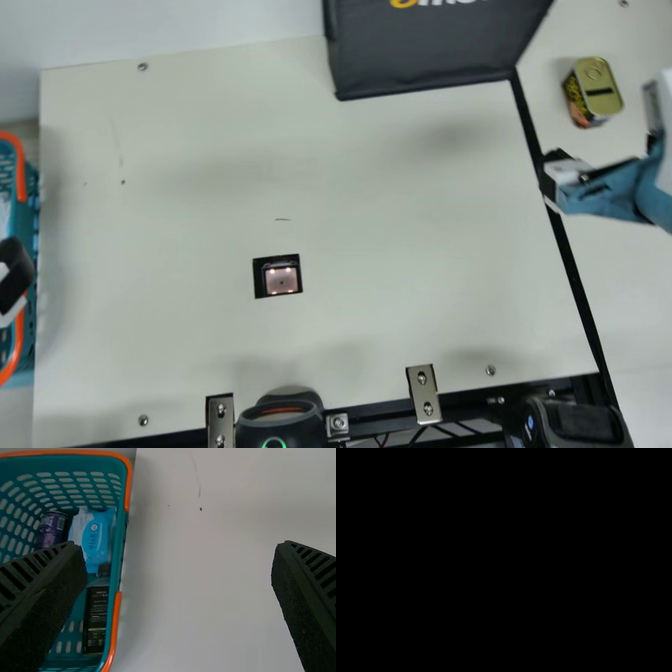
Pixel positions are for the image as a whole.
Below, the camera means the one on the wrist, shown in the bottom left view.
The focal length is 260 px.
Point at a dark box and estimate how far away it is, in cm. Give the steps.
Pixel: (95, 619)
Opposite edges: (93, 654), (97, 585)
Span in the image = √((97 - 93)² + (654 - 585)²) = 69 px
Actual span ≈ 11.4 cm
Distance from the camera = focal length × actual span / span in the image = 260 × 11.4 / 69 = 43.0 cm
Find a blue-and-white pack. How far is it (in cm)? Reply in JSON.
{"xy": [95, 540], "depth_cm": 49.0}
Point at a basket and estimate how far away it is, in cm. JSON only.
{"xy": [123, 530], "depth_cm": 38.2}
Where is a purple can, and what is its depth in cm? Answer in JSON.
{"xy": [51, 528], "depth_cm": 52.5}
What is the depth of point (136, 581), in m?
0.41
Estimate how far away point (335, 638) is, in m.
0.07
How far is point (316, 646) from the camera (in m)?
0.07
